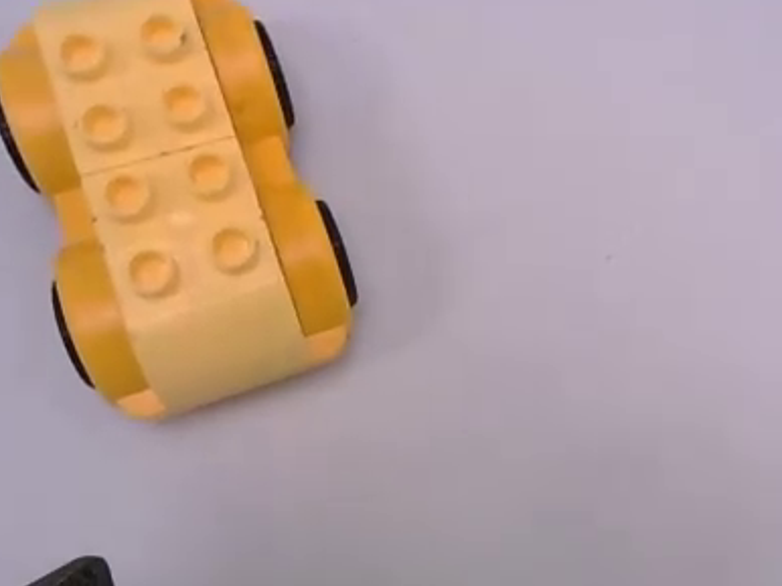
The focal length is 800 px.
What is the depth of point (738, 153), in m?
0.232
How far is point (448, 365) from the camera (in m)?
0.202
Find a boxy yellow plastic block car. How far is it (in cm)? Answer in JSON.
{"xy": [205, 286], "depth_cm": 15.8}
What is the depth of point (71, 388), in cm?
18.4
